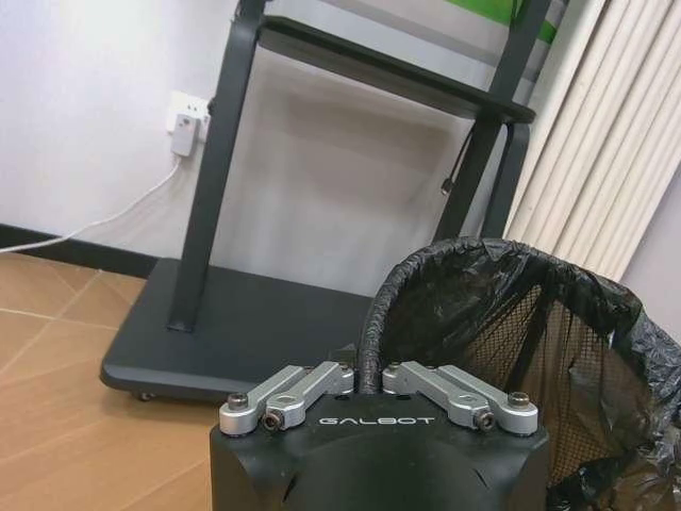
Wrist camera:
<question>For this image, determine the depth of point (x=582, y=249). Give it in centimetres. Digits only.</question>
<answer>97.8</answer>
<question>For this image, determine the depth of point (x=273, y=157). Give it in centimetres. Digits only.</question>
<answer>94.8</answer>
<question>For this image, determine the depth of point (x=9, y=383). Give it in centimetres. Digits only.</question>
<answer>59.6</answer>
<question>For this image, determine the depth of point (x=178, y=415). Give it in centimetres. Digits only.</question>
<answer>63.7</answer>
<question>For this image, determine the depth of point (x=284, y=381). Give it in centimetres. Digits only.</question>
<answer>16.2</answer>
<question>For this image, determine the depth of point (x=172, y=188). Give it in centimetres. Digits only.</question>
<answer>94.0</answer>
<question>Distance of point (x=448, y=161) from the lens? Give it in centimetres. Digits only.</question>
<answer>101.4</answer>
